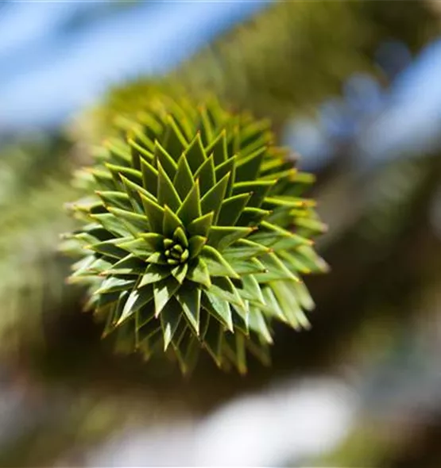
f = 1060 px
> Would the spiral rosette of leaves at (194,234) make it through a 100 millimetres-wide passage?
yep
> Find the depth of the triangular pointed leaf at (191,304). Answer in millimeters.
roughly 334 millimetres
